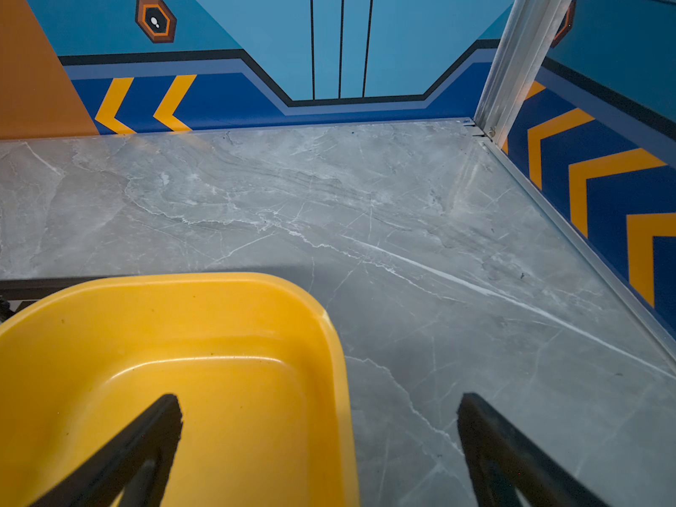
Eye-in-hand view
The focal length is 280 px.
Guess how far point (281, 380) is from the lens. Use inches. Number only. 6.7
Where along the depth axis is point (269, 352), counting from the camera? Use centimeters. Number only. 17.6
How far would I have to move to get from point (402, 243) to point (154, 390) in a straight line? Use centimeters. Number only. 20.6
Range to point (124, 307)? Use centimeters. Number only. 14.4
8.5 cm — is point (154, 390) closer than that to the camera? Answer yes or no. No
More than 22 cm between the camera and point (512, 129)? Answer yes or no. Yes
